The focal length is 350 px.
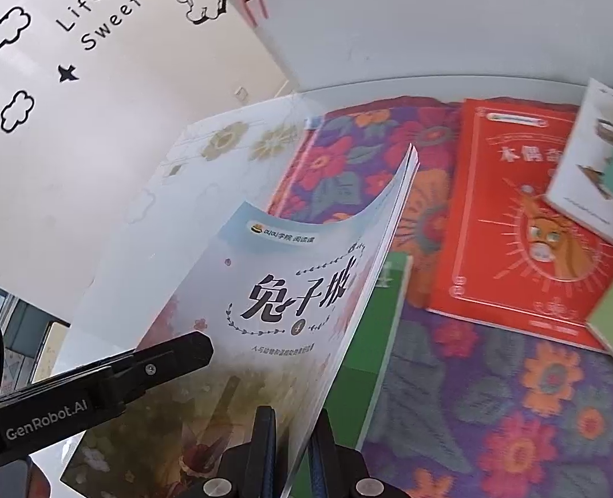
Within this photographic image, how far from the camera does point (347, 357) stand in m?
0.214

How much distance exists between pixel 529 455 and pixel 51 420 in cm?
22.1

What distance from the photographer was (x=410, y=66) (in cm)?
39.3

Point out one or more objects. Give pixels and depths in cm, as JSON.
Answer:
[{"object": "red book", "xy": [511, 232], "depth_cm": 21.2}, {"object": "floral cloth", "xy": [483, 438], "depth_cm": 15.4}]

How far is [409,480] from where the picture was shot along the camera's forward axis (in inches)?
6.18

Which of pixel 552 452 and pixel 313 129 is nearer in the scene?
pixel 552 452

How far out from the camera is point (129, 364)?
0.127 meters

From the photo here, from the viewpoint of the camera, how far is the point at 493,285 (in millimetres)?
200

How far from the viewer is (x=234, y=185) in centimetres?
43.1

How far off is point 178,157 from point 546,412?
616 mm

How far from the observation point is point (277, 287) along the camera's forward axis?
0.592ft

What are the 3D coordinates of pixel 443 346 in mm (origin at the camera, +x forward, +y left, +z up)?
(195, -83, -55)

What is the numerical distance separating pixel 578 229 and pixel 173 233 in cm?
43.7

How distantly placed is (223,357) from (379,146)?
24.5 centimetres

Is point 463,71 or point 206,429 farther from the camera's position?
point 463,71

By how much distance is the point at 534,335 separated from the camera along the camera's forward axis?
0.173 metres

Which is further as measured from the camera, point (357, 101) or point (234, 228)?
point (357, 101)

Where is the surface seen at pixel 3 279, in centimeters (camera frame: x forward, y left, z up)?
(97.3, 114.2, -3.8)
